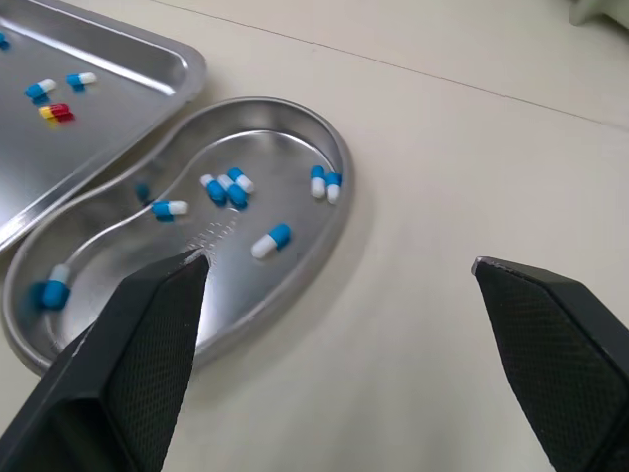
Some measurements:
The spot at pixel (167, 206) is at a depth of 209 mm.
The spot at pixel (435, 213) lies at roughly 204 mm from the camera.
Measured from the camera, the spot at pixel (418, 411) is 146 mm away.
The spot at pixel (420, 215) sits 204 mm from the camera.
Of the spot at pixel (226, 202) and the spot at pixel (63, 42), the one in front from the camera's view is the spot at pixel (226, 202).
